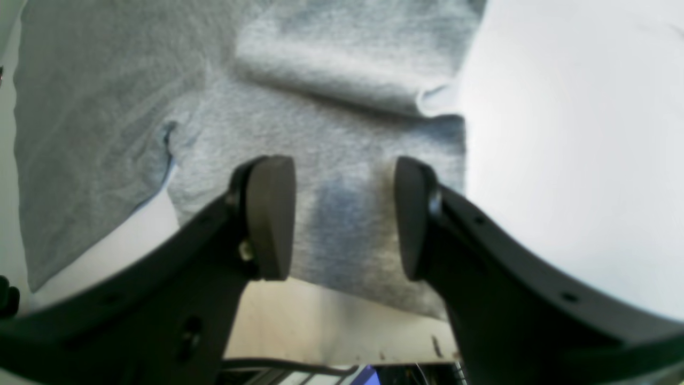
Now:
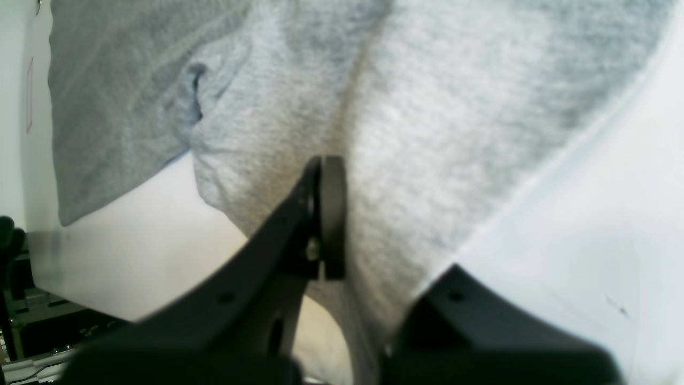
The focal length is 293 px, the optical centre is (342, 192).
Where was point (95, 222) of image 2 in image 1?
[64, 279]
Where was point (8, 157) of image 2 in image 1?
out of view
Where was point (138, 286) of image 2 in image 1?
hidden
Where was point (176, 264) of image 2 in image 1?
hidden
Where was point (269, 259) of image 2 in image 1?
on the gripper
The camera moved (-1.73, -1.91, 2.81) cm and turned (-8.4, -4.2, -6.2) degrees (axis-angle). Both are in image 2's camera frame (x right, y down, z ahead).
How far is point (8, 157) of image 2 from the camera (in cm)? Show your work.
Same point in image 1: out of view, so can't triangulate
Depth ≈ 59.6 cm
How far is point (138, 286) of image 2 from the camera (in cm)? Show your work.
Same point in image 1: hidden, so can't triangulate
Depth ≈ 30.4 cm
